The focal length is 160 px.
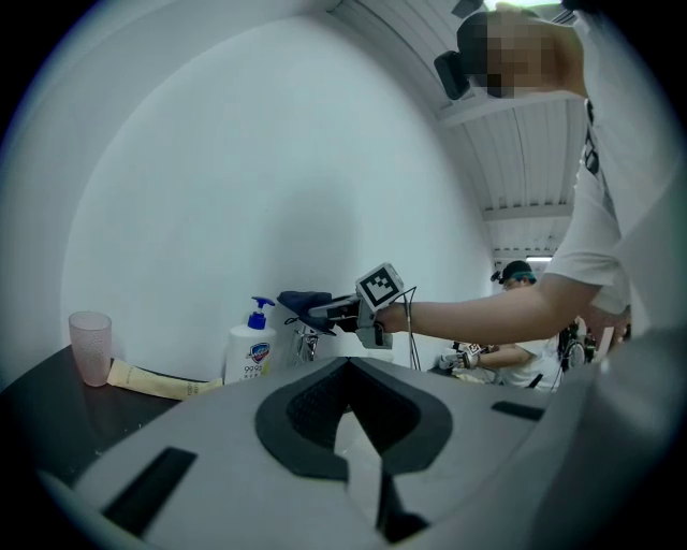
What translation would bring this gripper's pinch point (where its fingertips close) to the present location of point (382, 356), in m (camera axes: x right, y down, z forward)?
(0.102, 0.184, 0.329)

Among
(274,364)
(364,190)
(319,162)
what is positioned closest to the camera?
(274,364)

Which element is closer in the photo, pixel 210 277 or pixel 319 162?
pixel 210 277

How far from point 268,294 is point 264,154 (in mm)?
338

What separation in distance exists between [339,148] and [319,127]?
0.310 ft

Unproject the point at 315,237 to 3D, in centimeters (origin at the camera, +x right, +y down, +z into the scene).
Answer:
(-7.7, -9.5, 40.6)

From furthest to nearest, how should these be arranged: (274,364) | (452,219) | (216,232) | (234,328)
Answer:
(452,219)
(274,364)
(216,232)
(234,328)

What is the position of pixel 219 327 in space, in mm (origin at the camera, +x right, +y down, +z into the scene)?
(-255, 106, 273)

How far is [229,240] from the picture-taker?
0.939ft

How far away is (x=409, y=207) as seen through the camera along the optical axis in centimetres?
67.5

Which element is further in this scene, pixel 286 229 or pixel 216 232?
pixel 286 229

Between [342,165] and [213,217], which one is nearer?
[213,217]

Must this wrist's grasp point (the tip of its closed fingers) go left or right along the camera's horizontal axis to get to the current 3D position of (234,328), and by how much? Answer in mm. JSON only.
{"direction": "left", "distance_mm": 197}

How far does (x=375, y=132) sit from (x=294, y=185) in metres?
0.49

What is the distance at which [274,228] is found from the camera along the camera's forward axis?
0.34 metres

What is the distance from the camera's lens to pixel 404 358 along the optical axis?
2.166 feet

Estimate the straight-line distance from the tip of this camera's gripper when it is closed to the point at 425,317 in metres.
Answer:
0.21

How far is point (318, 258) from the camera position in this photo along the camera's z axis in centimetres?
41.2

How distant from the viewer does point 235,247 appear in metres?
0.29

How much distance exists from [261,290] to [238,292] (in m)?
0.05

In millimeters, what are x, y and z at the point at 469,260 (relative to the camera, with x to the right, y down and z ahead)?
(1219, -142, 1359)

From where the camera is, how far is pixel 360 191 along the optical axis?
49.7 cm

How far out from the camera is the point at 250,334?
0.785ft

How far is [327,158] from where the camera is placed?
0.42 m

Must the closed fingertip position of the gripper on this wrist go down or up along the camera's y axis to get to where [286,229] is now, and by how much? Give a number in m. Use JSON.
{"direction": "up", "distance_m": 0.160}

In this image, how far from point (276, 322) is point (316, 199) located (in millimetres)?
327

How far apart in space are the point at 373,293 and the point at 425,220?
0.69 meters
